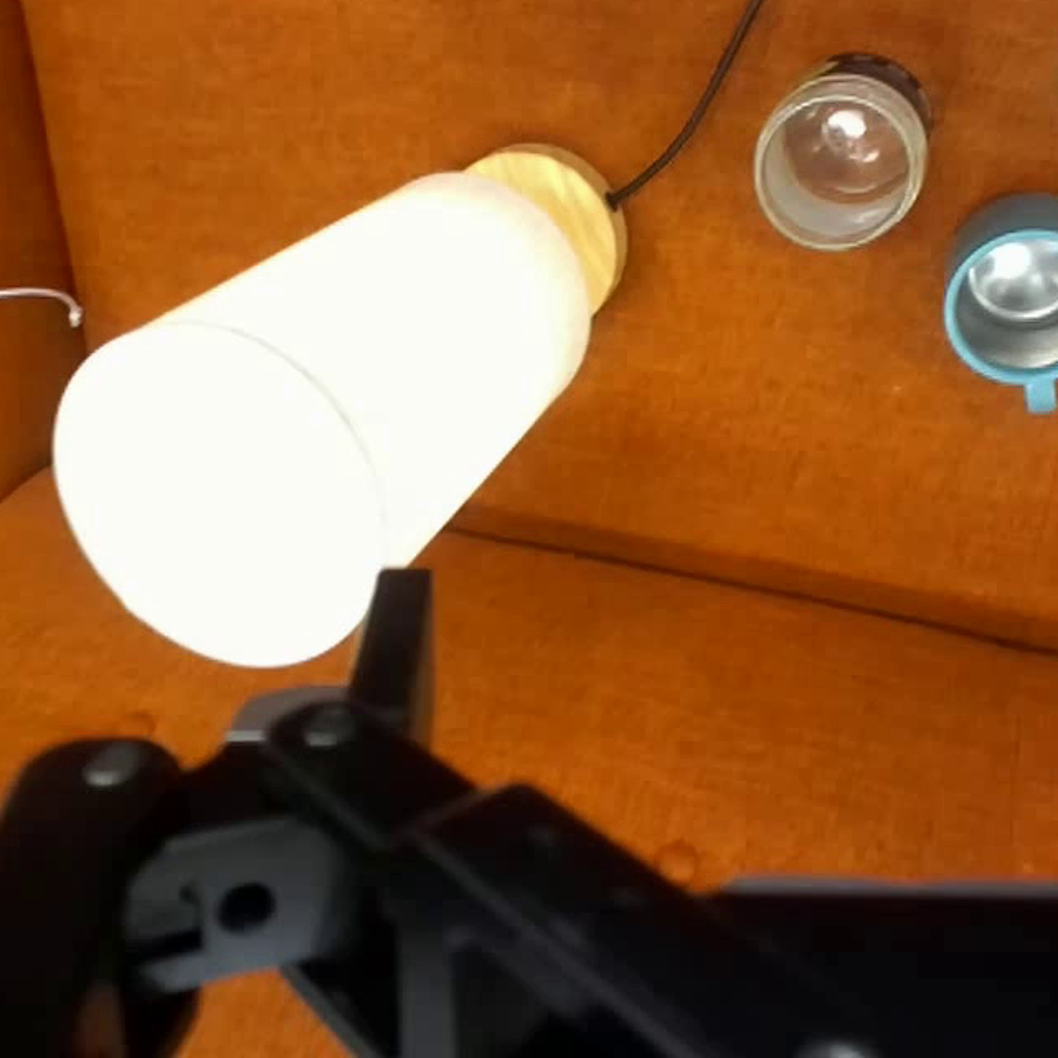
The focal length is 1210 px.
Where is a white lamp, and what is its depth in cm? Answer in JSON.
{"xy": [288, 425], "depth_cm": 45.0}
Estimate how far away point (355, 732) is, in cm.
11.3
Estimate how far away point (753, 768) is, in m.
0.759
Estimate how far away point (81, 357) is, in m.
1.017
